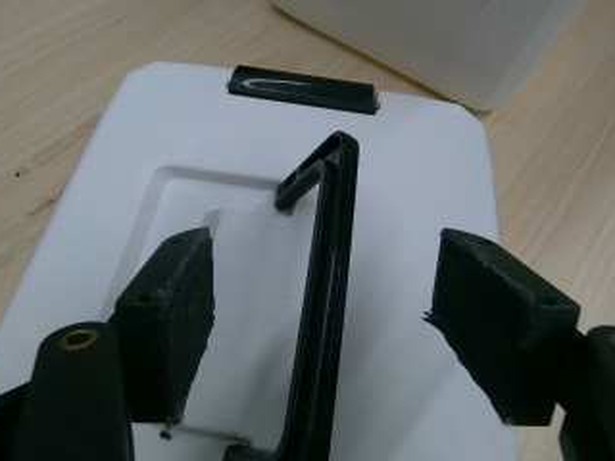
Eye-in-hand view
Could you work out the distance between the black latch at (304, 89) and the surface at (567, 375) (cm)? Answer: 15.9cm
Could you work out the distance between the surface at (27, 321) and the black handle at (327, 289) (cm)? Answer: 11.6cm
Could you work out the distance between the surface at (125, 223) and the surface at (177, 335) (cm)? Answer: 10.1cm
